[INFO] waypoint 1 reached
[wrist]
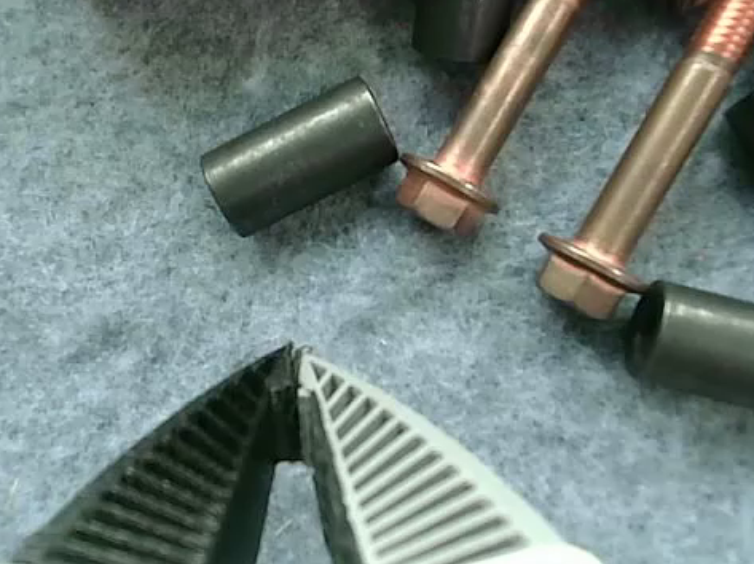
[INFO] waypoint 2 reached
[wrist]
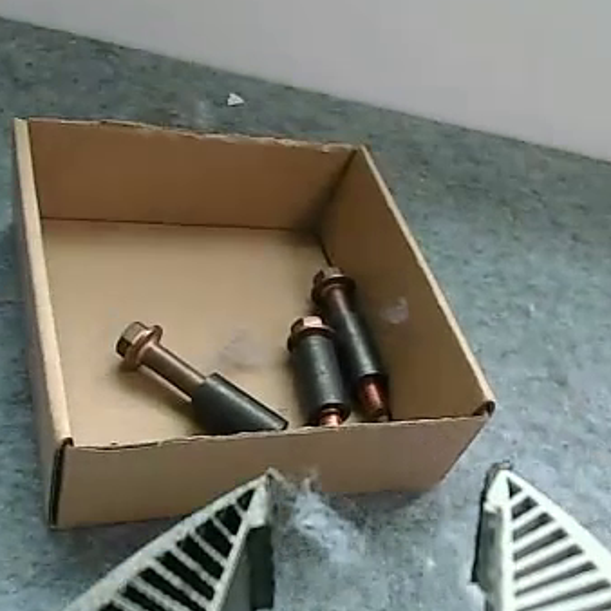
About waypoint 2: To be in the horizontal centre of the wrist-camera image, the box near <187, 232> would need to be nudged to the right.
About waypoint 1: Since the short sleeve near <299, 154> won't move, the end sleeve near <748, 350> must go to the left in the image to meet it.
